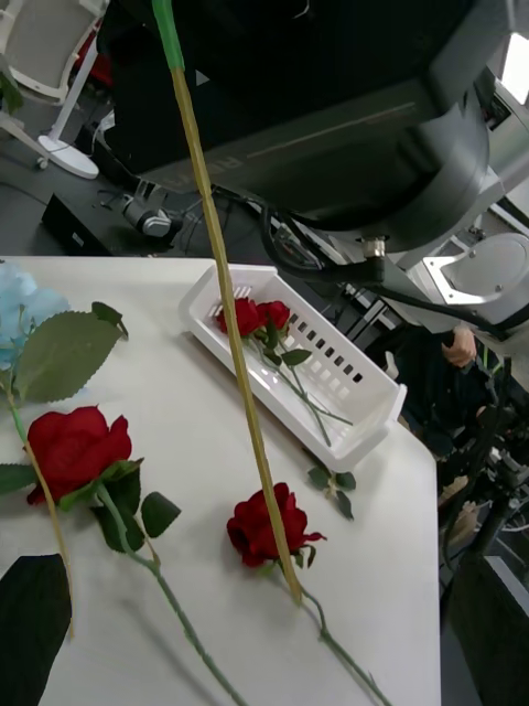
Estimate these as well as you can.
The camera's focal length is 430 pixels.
Prompt: How do the point at [40, 20] and the point at [153, 452] compare, which is closer to the camera?
Response: Should be the point at [153, 452].

Prompt: How far away does the point at [337, 71] sit from the point where this was shot?
Response: Somewhere near 4.0 inches.

Prompt: Is the point at [15, 221] farther from the camera than the point at [260, 183]?
Response: Yes

